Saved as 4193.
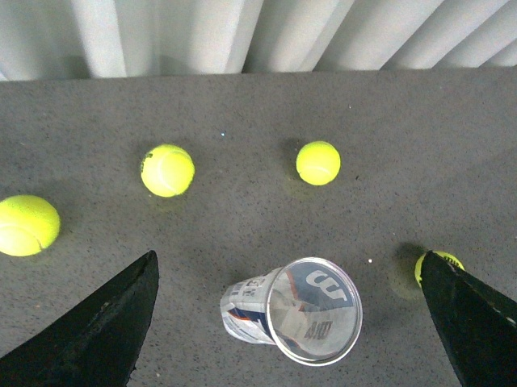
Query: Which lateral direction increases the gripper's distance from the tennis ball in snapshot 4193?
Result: right
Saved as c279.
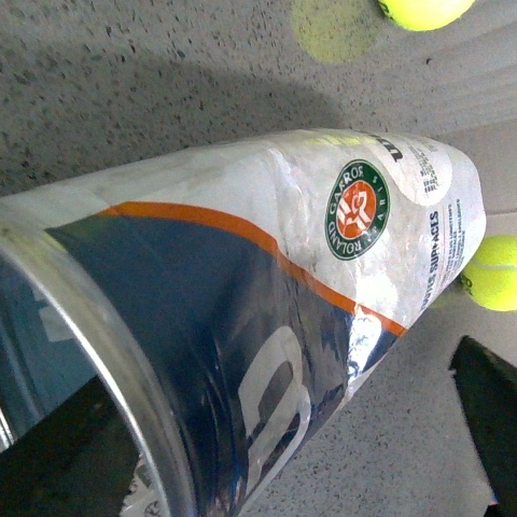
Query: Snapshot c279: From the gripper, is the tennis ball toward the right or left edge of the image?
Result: right
